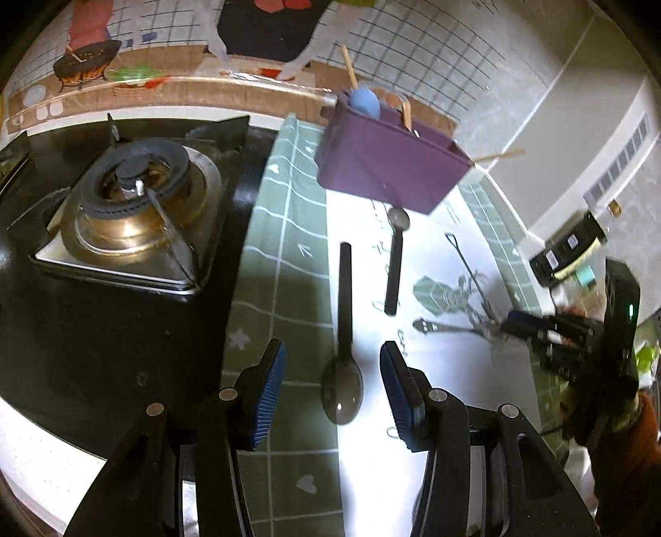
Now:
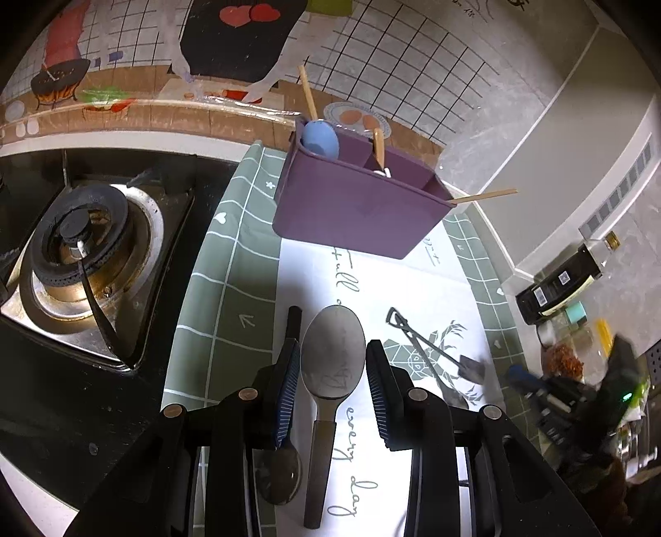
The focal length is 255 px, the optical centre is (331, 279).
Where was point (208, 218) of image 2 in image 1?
[256, 173]
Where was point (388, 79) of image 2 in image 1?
[407, 62]
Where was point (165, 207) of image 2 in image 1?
[218, 160]
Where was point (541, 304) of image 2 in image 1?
[553, 266]
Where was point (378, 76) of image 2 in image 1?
[399, 59]
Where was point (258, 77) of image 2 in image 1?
[291, 57]
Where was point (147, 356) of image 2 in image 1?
[212, 275]
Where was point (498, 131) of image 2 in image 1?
[506, 109]
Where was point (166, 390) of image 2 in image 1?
[237, 303]
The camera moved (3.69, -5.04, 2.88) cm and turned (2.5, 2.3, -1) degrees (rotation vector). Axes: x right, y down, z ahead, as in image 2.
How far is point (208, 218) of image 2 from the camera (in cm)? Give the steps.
In image 1: (256, 173)
Lens distortion: too large to triangulate
Depth by eye ≈ 23.5 cm
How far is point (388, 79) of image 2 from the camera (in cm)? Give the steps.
In image 1: (407, 62)
Lens distortion: too large to triangulate
Depth by eye ≈ 29.0 cm
